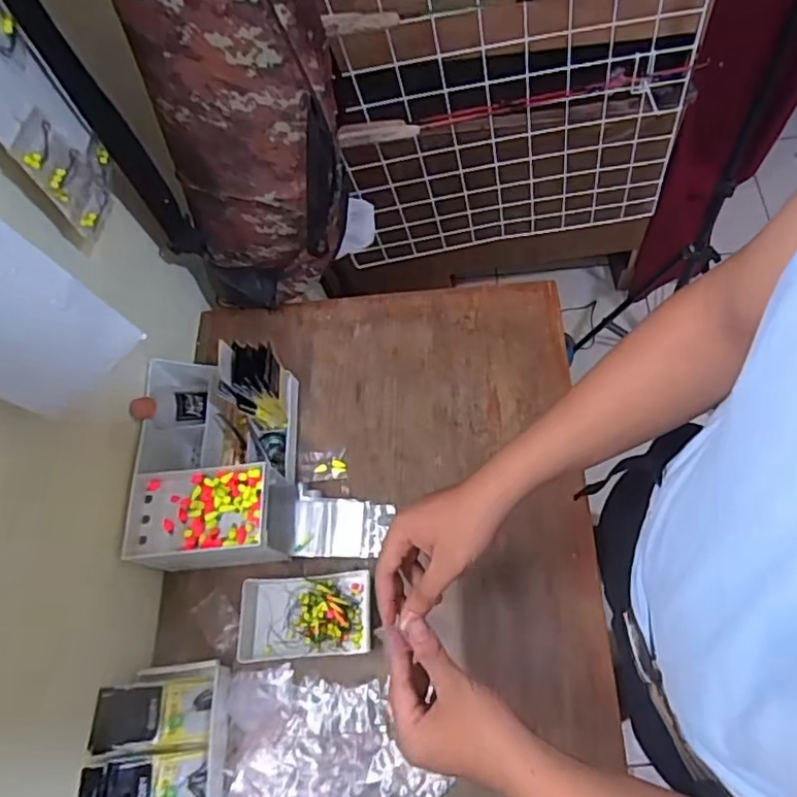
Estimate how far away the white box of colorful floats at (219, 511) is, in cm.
70.5
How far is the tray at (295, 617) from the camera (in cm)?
69.1
